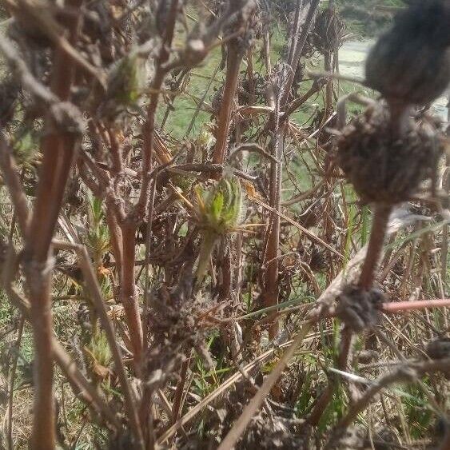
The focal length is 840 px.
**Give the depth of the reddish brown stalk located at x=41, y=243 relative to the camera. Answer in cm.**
25.8

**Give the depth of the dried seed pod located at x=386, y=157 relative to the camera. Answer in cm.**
25.0

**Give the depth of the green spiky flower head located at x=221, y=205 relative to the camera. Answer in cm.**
35.6

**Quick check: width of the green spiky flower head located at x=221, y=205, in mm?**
20

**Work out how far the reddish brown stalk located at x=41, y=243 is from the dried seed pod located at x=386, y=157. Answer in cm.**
10.8

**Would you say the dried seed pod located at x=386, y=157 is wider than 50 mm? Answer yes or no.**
no

